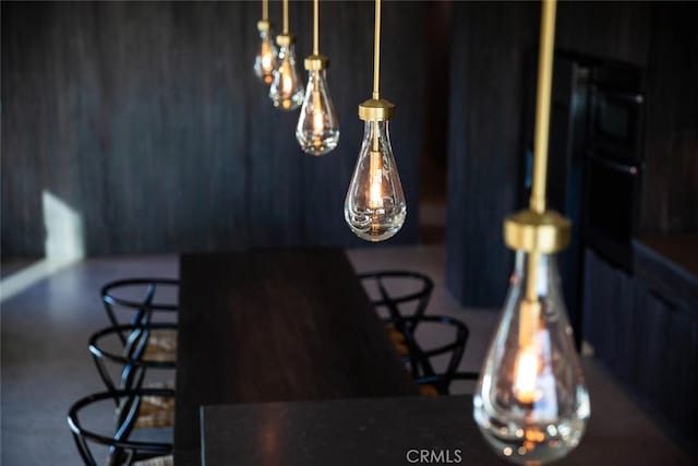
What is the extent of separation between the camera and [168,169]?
8.38 m

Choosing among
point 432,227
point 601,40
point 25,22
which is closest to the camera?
point 601,40

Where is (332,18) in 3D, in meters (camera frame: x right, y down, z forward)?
(-0.13, -1.68, 8.34)

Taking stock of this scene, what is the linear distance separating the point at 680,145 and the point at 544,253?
490 cm

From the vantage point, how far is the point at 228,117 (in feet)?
27.5

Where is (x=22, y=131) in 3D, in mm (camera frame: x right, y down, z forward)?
(-2480, -770, 8102)

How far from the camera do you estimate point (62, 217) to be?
27.2 feet

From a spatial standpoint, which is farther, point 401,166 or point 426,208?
point 426,208

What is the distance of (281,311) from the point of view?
4.62m

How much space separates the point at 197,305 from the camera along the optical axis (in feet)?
15.5

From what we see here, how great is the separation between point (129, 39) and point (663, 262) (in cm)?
458

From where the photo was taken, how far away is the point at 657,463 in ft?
16.4

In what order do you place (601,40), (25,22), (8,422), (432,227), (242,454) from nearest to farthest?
(242,454)
(8,422)
(601,40)
(25,22)
(432,227)

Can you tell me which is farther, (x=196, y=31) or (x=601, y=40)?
(x=196, y=31)

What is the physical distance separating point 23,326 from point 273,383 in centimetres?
366

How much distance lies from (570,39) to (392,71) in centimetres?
210

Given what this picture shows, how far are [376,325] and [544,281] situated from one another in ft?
10.5

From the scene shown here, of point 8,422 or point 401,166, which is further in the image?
point 401,166

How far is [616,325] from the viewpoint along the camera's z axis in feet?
19.2

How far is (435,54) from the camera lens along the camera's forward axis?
508 inches

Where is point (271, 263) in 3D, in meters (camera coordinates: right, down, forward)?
(-0.40, 0.16, 5.46)

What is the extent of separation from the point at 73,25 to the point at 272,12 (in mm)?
1501

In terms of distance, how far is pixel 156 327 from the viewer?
501cm
